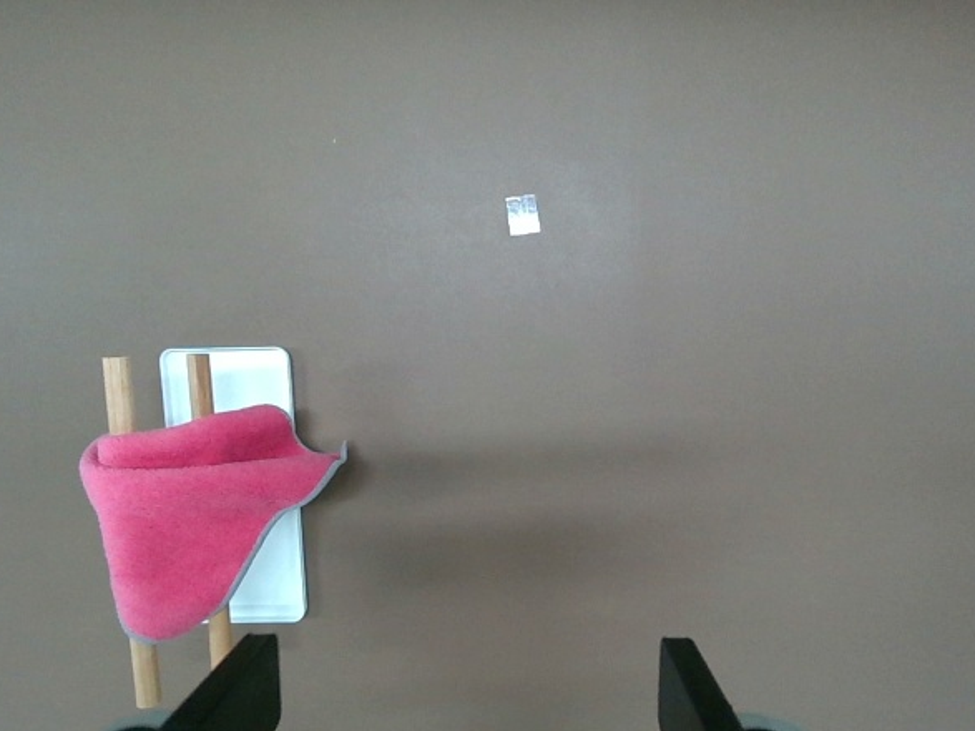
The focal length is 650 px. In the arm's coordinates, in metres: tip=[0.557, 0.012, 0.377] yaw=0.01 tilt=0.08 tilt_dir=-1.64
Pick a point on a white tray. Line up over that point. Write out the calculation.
White tray: at (251, 377)
Spot straight below the gripper: (504, 405)
Error right in the image: about -0.210 m
Error up in the image: about 0.029 m
Image right, in the arm's axes = (cos(yaw), sin(yaw)) = (cos(0.01), sin(0.01)) = (1.000, 0.010)
Image up, in the arm's axes = (-sin(yaw), cos(yaw)) = (-0.010, 1.000)
Move = error right * image right + error up * image up = -0.210 * (1.000, 0.010) + 0.029 * (-0.010, 1.000) = (-0.210, 0.027) m
Target = tip + move = (0.557, 0.012) + (-0.210, 0.027) = (0.347, 0.039) m
Length of the move = sqrt((-0.210)^2 + 0.027^2) = 0.212 m
Lined up to begin with (within 0.02 m)? 0.212 >= 0.02, so no
